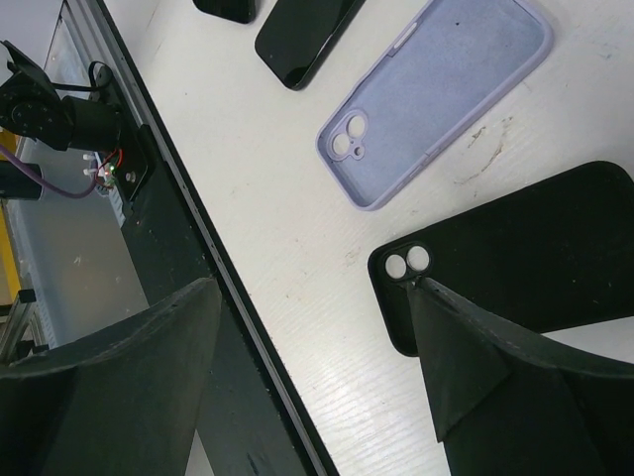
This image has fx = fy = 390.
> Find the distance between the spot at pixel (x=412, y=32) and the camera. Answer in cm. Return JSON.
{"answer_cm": 24.7}
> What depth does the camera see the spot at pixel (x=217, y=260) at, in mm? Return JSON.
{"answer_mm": 400}
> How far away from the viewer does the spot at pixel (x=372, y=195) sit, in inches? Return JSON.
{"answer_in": 10.6}
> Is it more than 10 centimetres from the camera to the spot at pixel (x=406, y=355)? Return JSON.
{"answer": true}
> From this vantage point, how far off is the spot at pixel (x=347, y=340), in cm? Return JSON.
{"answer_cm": 29.0}
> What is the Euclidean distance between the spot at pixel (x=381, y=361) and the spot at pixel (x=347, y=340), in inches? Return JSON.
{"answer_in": 1.2}
